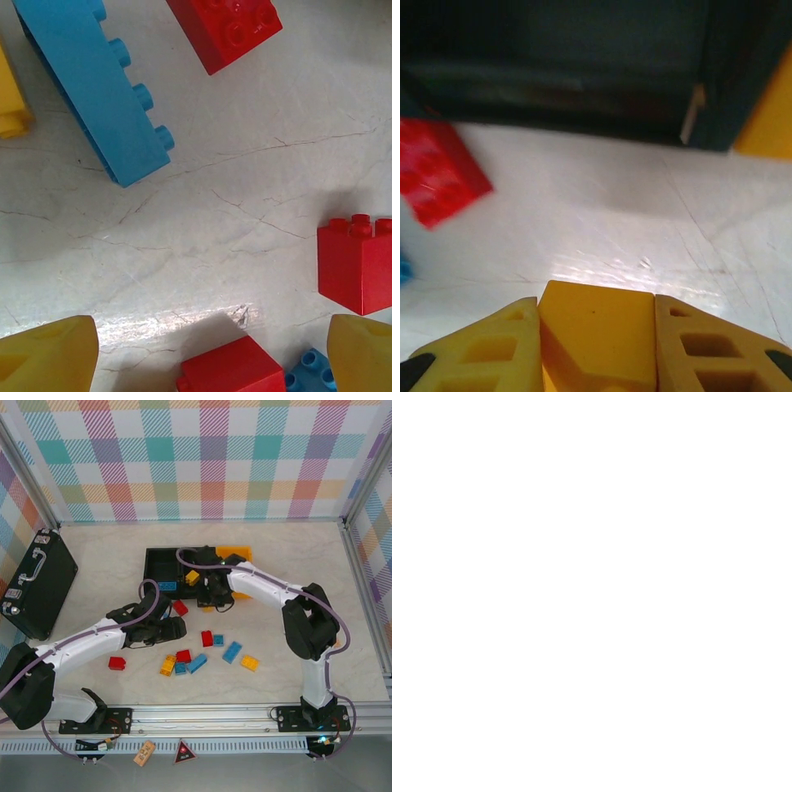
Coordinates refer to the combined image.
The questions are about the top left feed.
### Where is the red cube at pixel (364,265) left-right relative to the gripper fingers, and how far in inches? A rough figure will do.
The off-center distance of the red cube at pixel (364,265) from the gripper centerline is 3 inches right.

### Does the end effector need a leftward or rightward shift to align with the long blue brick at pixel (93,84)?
To line up with the long blue brick at pixel (93,84), the gripper must shift left.

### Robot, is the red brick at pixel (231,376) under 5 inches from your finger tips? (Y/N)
Y

